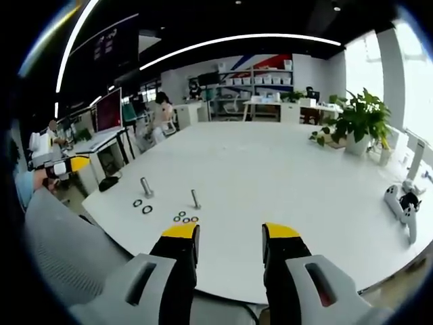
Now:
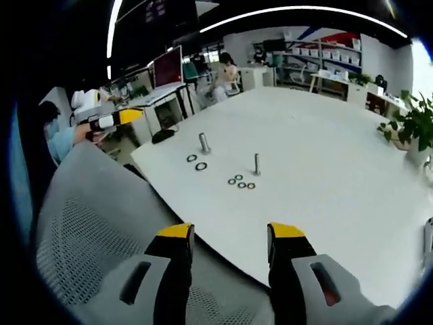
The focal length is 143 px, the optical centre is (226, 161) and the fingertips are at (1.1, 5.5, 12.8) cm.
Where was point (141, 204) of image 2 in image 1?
[101, 251]
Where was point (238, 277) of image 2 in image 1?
[208, 301]
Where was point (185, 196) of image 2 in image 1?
[138, 239]
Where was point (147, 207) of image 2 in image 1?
[107, 254]
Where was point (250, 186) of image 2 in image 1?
[194, 219]
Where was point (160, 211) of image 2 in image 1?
[120, 257]
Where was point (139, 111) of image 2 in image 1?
[86, 158]
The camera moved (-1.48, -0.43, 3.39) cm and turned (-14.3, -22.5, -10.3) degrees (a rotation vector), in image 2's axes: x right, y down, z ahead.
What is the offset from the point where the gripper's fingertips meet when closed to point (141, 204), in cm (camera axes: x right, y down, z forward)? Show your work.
Same point in image 1: (101, 251)
Lens distortion: too large to triangulate
Depth by eye ≈ 28.4 cm
Right of the camera ≈ -20.2 cm
Down from the camera ≈ 10.2 cm
Offset = (right, down, depth) − fingertips = (-20.2, 10.2, 28.4) − (1.1, 5.5, 12.8) = (-21.3, 4.7, 15.6) cm
If I closed now, would that point be between the fingertips? no
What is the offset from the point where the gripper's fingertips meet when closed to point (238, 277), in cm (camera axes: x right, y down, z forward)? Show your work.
Same point in image 1: (208, 301)
Lens distortion: too large to triangulate
Depth by eye ≈ 17.6 cm
Right of the camera ≈ 2.0 cm
Down from the camera ≈ 19.1 cm
Offset = (right, down, depth) − fingertips = (2.0, 19.1, 17.6) − (1.1, 5.5, 12.8) = (0.9, 13.6, 4.8) cm
If I closed now, would that point be between the fingertips? no
